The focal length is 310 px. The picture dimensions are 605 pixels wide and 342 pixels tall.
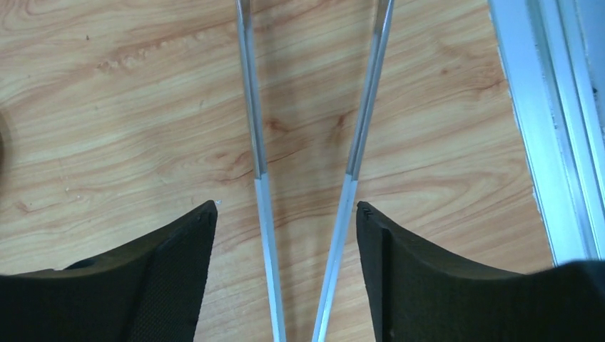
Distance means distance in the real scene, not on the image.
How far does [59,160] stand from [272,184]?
0.421 ft

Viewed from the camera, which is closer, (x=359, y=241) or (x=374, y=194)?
(x=359, y=241)

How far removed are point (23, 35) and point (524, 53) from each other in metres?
0.300

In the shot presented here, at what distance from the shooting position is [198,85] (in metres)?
0.178

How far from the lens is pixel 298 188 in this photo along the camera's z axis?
0.186 meters

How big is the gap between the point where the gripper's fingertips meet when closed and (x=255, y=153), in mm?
49

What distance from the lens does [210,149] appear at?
0.183 metres

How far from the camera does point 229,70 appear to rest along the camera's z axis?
0.583ft

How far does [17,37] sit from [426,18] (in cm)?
23.4

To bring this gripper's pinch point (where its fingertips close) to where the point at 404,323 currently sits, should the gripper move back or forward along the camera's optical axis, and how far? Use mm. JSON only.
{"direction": "back", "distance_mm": 67}

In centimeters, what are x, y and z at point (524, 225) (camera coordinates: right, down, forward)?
(14.1, 3.5, 19.1)

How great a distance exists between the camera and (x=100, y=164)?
183 mm

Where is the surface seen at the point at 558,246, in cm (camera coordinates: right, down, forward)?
(17.0, 5.1, 19.9)

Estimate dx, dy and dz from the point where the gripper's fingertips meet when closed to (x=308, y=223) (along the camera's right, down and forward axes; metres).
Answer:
(0.011, 0.014, 0.040)

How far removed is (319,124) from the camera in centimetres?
18.2

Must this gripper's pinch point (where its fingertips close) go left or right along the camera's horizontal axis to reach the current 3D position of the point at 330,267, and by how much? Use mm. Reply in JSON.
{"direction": "right", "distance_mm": 25}

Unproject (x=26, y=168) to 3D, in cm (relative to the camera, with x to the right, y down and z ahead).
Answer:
(-16.4, 0.0, 18.2)

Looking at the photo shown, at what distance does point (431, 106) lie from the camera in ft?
0.596

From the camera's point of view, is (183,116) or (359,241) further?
(183,116)

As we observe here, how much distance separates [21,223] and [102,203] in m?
0.052

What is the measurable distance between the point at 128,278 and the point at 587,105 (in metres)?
0.294

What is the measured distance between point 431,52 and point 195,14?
0.138 m

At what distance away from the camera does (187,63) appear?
17.7 centimetres

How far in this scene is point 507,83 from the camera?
0.182m
